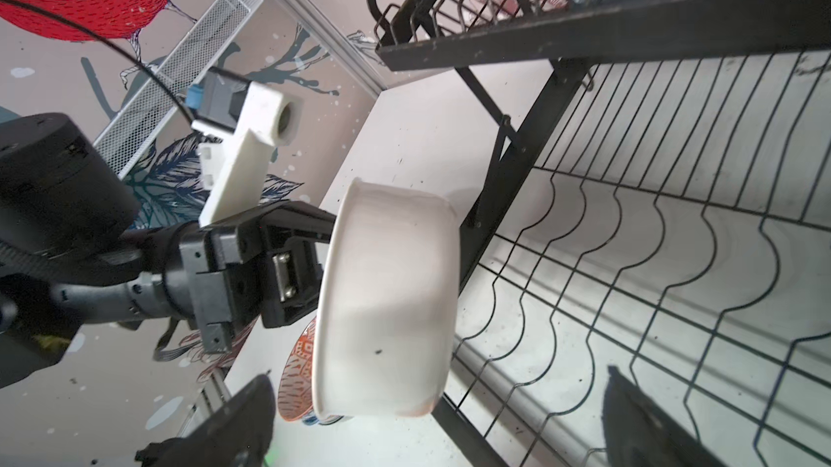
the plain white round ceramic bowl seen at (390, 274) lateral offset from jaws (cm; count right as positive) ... -1.8
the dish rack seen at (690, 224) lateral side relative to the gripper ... right
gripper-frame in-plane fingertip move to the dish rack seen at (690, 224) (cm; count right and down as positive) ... [20.5, 5.0]
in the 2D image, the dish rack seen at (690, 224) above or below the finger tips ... above
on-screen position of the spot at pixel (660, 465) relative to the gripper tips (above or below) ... below
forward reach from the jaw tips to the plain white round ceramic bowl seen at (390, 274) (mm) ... 42
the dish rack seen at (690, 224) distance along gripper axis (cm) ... 16.8
